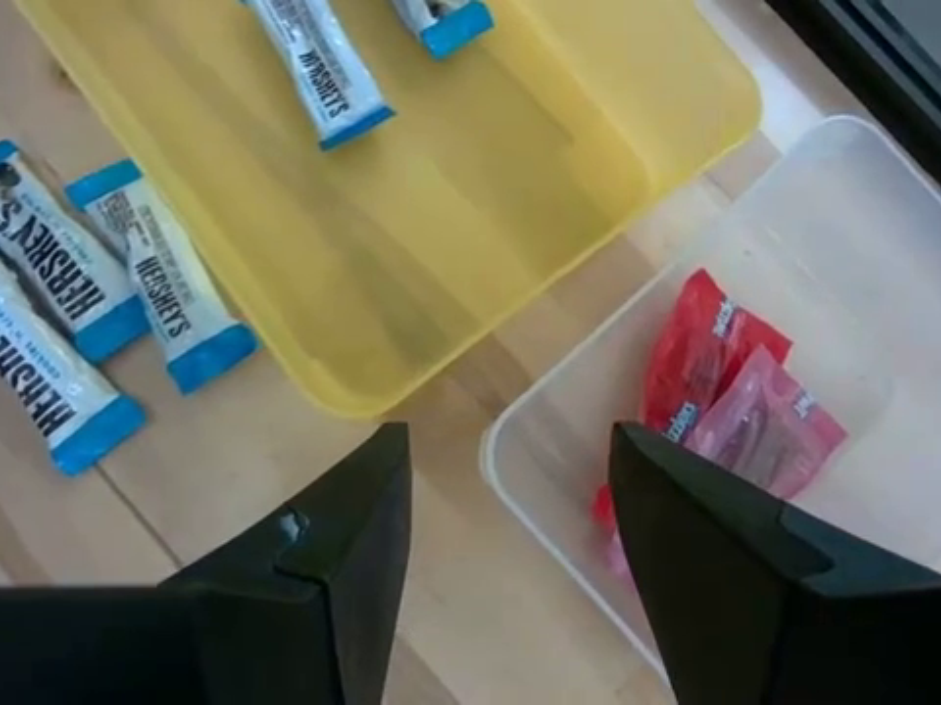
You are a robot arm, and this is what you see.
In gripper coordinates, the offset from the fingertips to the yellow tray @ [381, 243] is 0.045 m to the left, 0.004 m up and 0.163 m forward.
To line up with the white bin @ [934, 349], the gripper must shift right.
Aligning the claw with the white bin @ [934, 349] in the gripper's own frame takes 0.198 m to the right and 0.043 m down.
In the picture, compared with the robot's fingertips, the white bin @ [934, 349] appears higher.
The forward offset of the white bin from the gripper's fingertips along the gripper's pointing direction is 0.169 m.
